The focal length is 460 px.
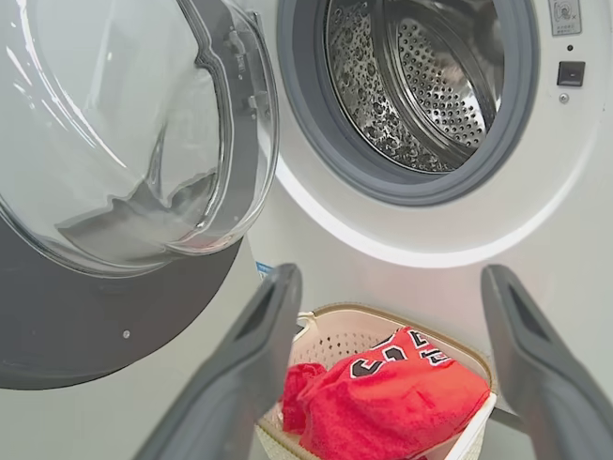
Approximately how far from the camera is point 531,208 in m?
0.460

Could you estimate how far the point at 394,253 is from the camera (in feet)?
1.943

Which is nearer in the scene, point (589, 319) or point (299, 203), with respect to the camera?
point (589, 319)

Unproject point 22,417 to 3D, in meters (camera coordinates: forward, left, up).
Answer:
(0.783, 0.457, -0.304)

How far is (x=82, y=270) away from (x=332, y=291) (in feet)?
1.262

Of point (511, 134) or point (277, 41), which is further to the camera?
point (277, 41)

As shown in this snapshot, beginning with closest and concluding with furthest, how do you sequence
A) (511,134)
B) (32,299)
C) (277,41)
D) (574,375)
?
(574,375)
(32,299)
(511,134)
(277,41)

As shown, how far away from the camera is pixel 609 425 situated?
0.060m

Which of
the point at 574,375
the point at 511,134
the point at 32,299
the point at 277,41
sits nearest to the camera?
the point at 574,375

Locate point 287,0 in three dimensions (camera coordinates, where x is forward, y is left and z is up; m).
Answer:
(0.557, 0.019, 0.259)

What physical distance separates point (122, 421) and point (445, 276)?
549 mm

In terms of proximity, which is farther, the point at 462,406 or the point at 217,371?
the point at 462,406

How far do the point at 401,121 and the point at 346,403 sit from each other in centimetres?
33.7

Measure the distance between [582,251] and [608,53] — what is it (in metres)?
0.179

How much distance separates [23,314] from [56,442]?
480mm

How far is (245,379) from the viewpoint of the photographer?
3.15 inches

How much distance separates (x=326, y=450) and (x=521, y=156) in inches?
14.51

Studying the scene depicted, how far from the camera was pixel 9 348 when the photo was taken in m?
0.345

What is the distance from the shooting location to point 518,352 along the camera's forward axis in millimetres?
76

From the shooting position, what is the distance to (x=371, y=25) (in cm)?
55.7

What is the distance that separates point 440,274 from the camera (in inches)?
21.65

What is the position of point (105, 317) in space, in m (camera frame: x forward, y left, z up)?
(0.405, 0.166, -0.074)

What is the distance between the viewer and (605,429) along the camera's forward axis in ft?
0.197
